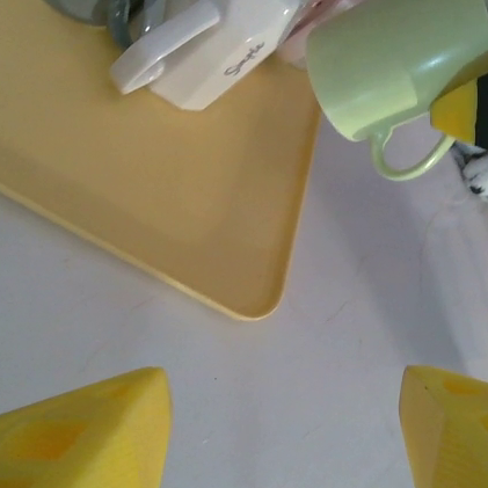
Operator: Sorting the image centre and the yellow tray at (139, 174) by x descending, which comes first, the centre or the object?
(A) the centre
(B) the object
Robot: (A)
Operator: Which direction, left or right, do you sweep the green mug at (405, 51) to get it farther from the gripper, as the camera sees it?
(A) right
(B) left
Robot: (A)
